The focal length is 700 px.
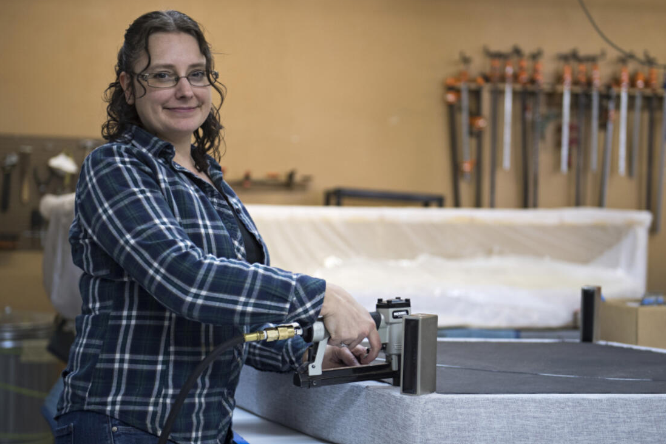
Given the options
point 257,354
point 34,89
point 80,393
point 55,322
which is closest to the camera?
point 80,393

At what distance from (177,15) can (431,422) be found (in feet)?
2.61

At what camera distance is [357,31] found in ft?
15.7

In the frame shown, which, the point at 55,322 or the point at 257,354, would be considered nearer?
the point at 257,354

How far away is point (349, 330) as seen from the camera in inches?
42.2

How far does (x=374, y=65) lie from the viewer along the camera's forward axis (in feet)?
15.8

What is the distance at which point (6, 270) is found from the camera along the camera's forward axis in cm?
429

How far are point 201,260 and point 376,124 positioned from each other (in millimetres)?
3926

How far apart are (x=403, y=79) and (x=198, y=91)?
3.81 metres

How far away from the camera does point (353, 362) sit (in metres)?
1.31

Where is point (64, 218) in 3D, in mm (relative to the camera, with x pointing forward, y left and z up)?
(2608, 998, 11)

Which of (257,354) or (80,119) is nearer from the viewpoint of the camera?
(257,354)

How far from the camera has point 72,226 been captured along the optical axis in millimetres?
1142

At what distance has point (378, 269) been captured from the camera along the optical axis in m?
3.10

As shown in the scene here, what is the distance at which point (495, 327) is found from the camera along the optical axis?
2.96m

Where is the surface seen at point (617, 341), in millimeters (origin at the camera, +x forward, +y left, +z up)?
(2419, -996, -418)

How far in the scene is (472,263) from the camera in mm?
3383

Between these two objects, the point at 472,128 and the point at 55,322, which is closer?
the point at 55,322

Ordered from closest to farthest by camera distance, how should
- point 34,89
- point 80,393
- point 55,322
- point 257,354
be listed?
point 80,393, point 257,354, point 55,322, point 34,89

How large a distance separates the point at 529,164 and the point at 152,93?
4.14 m

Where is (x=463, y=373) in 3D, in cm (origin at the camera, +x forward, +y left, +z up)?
(137, -26, -30)

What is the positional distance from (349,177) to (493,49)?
4.51 feet

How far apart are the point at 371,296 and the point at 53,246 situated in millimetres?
1262
